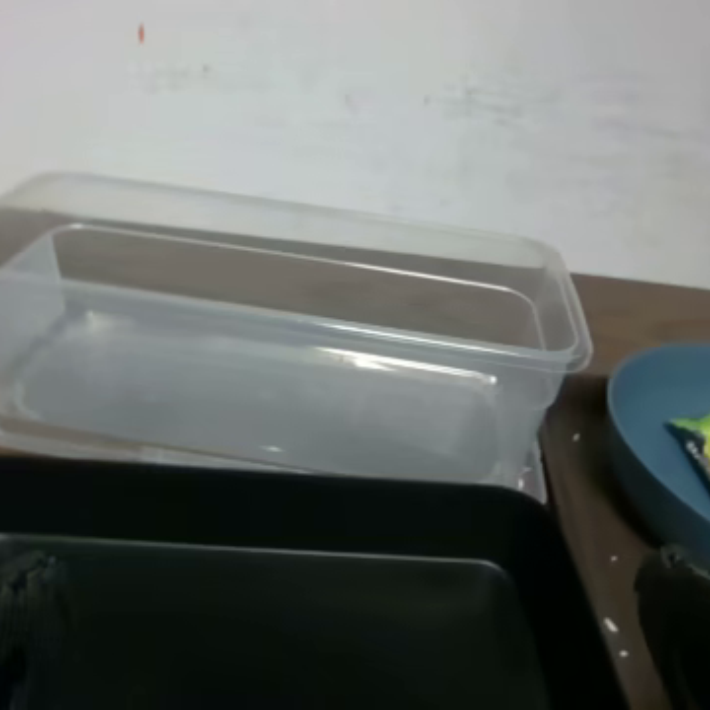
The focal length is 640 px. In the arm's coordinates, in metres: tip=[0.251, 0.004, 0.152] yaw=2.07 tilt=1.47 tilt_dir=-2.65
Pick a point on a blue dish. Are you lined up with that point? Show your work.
Blue dish: at (681, 381)
Spot straight below the gripper: below the image
Error right in the image ≈ 0.227 m
Error up in the image ≈ 0.275 m
Image right, in the arm's axes = (cos(yaw), sin(yaw)) = (cos(2.07), sin(2.07)) = (-0.479, 0.878)
Image up, in the arm's axes = (-sin(yaw), cos(yaw)) = (-0.878, -0.479)
Move = error right * image right + error up * image up = 0.227 * (-0.479, 0.878) + 0.275 * (-0.878, -0.479) = (-0.350, 0.068) m
Target = tip + move = (0.251, 0.004) + (-0.350, 0.068) = (-0.099, 0.072) m
Distance to move = sqrt((-0.350)^2 + 0.068^2) = 0.357 m
Lined up (within 0.02 m)? 0.357 >= 0.02, so no
